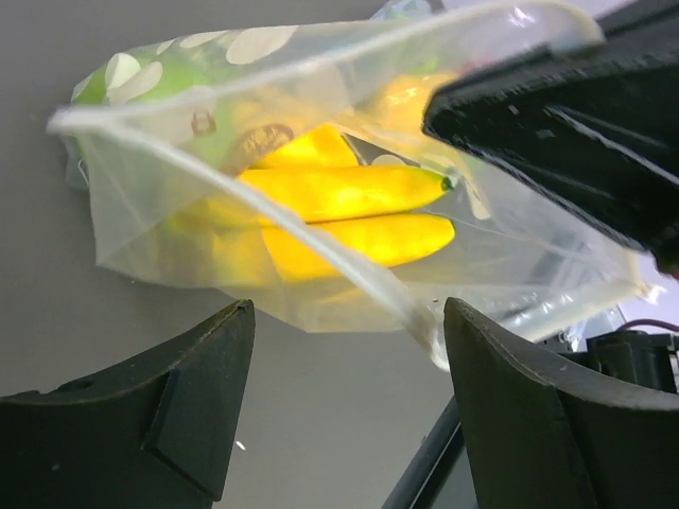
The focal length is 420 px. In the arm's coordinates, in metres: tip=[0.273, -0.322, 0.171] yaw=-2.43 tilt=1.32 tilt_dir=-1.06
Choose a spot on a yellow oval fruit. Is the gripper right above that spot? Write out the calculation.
Yellow oval fruit: pixel (321, 195)
Going straight down, the gripper lands at: (202, 356)
Gap right in the image ≈ 0.034 m
Gap up in the image ≈ 0.091 m
Image right, in the arm's axes = (cos(yaw), sin(yaw)) = (cos(-2.43), sin(-2.43)) = (-0.757, -0.653)
Image up, in the arm's axes = (-sin(yaw), cos(yaw)) = (0.653, -0.757)
Move = gap right * image right + gap up * image up = 0.034 * (-0.757, -0.653) + 0.091 * (0.653, -0.757) = (0.034, -0.091) m
New position = tip + move = (0.273, -0.322) + (0.034, -0.091) = (0.307, -0.413) m
Distance to move = sqrt(0.034^2 + (-0.091)^2) = 0.097 m
Lined up (within 0.02 m)? 0.097 >= 0.02, so no
